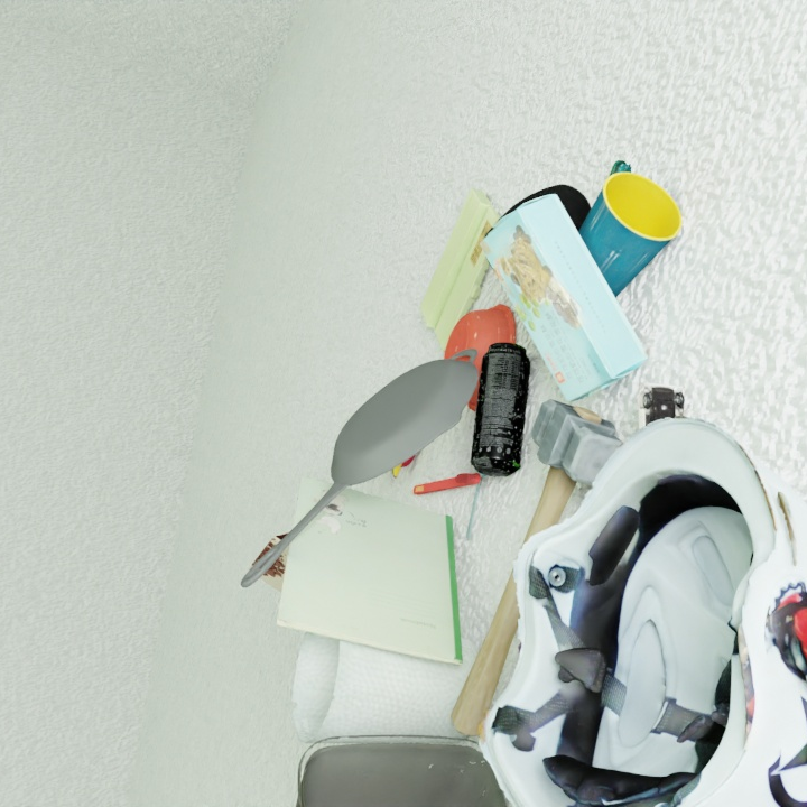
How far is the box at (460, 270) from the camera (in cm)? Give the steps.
Edge pixels: (491, 201), (434, 334)
Actual span ≈ 18.8 cm
Span in pixels = √((491 - 434)² + (334 - 201)²) = 145 px
Focal length ≈ 1030 px
Depth = focal length · actual span / span in pixels = 1030 · 18.8 / 145 = 133.5 cm
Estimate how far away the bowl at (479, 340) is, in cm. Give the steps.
Edge pixels: (516, 325), (468, 405)
Actual span ≈ 10.9 cm
Span in pixels = √((516 - 468)² + (405 - 325)²) = 93 px
Depth = focal length · actual span / span in pixels = 1030 · 10.9 / 93 = 120.7 cm
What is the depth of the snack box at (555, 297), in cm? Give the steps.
Edge pixels: (511, 211), (608, 384)
Actual span ≈ 17.7 cm
Span in pixels = √((608 - 511)² + (384 - 211)²) = 198 px
Depth = focal length · actual span / span in pixels = 1030 · 17.7 / 198 = 92.1 cm
